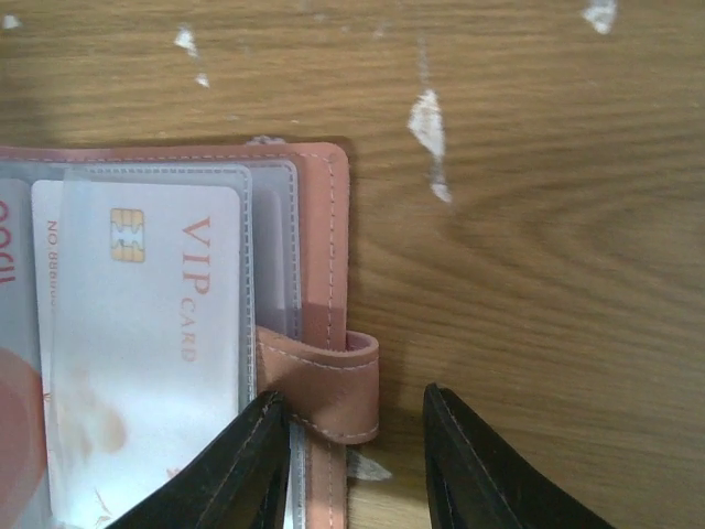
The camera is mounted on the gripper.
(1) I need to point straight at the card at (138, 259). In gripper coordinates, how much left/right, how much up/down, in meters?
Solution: left: 0.045 meters and up: 0.034 meters
